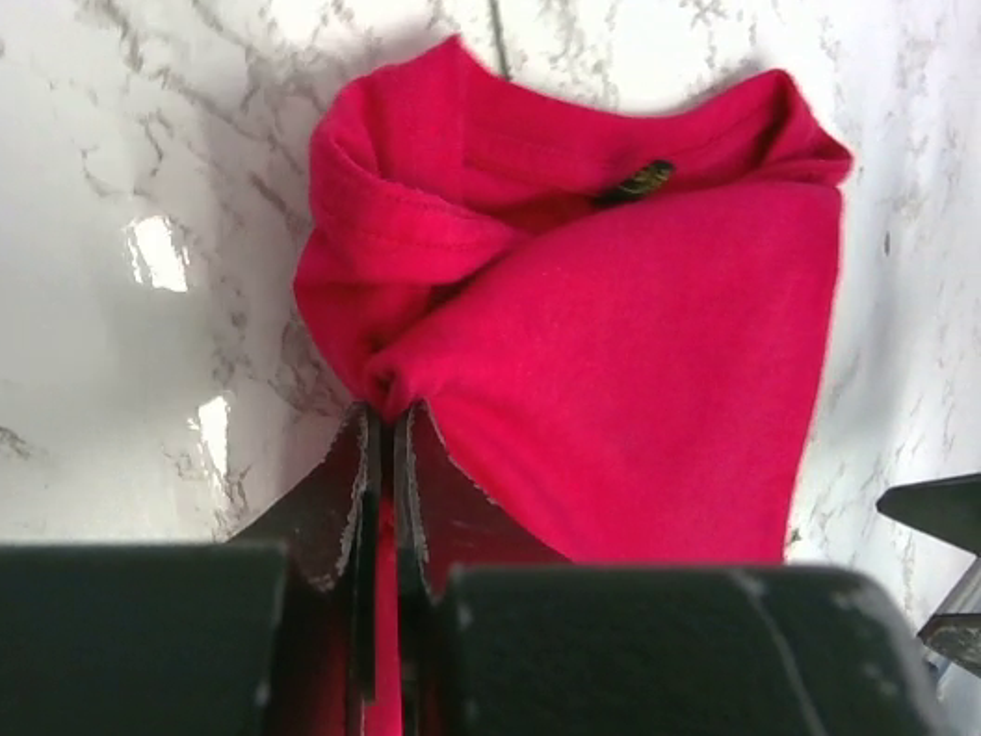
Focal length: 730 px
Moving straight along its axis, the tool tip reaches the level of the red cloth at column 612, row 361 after 41 millimeters.
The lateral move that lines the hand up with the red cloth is 63 millimeters right.
